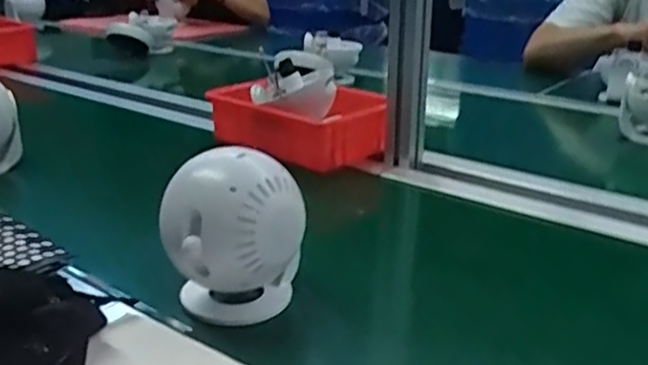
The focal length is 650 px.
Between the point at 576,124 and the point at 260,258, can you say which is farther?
the point at 576,124

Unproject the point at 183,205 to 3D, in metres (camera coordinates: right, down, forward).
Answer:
(-0.105, 0.018, 0.493)

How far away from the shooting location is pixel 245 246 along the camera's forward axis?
0.484 metres

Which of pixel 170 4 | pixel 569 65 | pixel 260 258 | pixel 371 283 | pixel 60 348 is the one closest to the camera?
pixel 60 348

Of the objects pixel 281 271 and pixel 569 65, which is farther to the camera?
pixel 569 65

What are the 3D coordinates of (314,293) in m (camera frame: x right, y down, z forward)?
(-0.013, 0.157, 0.923)

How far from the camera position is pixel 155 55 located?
1.612 meters

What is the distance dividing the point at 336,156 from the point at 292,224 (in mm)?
353

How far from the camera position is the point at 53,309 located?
17.93 inches

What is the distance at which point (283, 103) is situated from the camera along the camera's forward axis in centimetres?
87.6

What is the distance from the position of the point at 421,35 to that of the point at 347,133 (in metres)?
0.155

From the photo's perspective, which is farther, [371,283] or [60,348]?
[371,283]

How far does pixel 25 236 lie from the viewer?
0.588 meters

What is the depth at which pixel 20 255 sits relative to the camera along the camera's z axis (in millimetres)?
561

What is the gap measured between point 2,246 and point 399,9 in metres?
0.517

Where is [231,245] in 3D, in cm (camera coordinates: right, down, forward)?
(-6.7, 4.5, 47.5)

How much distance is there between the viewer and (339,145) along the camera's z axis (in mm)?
858

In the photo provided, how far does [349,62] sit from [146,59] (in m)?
0.556

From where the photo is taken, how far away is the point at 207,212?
48.8 cm

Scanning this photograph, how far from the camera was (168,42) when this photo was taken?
5.536 feet

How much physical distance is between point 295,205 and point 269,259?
47mm

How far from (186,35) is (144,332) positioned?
149.1cm

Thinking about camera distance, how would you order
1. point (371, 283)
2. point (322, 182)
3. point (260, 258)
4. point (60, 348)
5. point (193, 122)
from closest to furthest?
point (60, 348)
point (260, 258)
point (322, 182)
point (371, 283)
point (193, 122)
